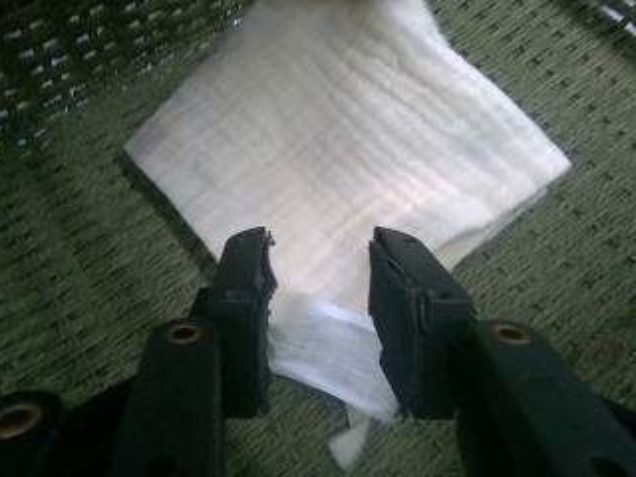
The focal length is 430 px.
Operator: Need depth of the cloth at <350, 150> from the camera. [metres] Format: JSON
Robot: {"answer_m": 0.194}
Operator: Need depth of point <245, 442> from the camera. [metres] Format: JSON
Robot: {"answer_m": 0.170}
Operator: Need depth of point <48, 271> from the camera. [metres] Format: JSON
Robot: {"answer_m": 0.189}
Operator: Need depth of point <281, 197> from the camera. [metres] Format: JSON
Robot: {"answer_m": 0.192}
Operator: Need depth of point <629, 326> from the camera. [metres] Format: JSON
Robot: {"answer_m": 0.197}
